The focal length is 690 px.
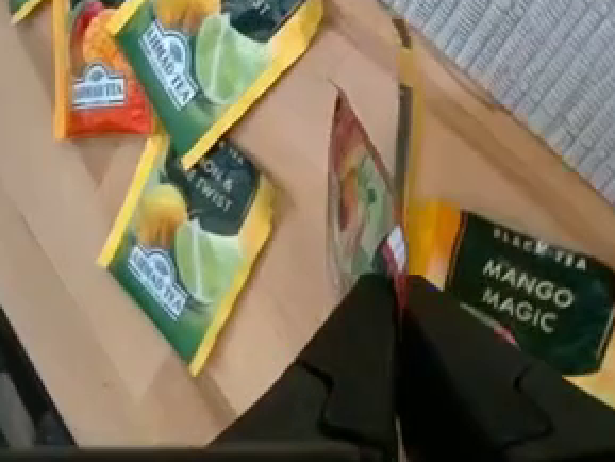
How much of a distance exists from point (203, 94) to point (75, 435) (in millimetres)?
174

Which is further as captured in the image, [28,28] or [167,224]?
[28,28]

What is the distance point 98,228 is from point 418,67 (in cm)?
16.1

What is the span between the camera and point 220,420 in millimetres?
252

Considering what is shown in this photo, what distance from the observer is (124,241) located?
27.2cm

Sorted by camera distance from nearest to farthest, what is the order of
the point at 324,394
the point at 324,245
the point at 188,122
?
the point at 324,394 < the point at 324,245 < the point at 188,122

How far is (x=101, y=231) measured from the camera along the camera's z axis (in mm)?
286

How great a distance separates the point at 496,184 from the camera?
0.171m

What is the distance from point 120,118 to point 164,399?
10.8cm

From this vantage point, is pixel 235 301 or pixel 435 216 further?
pixel 235 301

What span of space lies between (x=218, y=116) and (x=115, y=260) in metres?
0.083

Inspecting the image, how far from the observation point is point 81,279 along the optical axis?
300 mm

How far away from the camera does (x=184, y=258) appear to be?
0.249m

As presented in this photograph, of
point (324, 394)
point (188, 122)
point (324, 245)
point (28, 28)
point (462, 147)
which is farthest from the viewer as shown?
point (28, 28)

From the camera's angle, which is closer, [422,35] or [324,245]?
[422,35]

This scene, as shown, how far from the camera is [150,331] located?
272mm

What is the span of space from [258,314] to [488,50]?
0.373 feet

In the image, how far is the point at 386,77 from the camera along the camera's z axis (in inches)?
7.45

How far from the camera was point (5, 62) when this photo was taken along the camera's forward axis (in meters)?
0.323

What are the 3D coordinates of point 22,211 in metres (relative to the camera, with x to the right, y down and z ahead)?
(-0.132, -0.009, 0.326)

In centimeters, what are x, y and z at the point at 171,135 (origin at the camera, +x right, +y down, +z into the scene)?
(-4.8, -3.4, 24.4)

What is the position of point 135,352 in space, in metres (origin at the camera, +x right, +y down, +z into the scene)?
(-0.068, 0.047, 0.280)

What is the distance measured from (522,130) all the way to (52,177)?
0.710 feet
